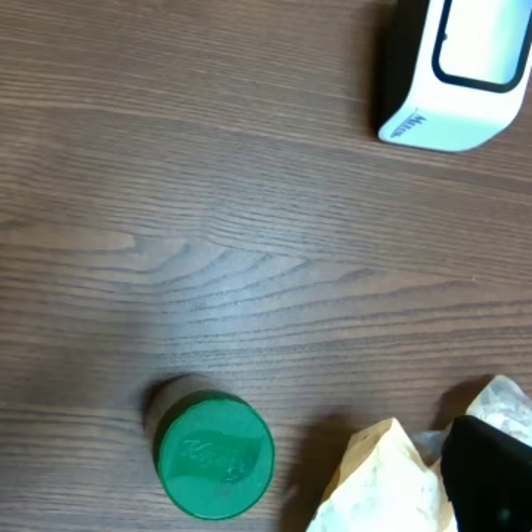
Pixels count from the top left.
Operator: How far do I need to slide sideways to line up with the green lid? Use cm.
Robot: right 0.4
Operator: Measured only along the gripper's pointing direction, how far away from the fingertips is the green lid? Use cm. Number only.
Robot: 11.9
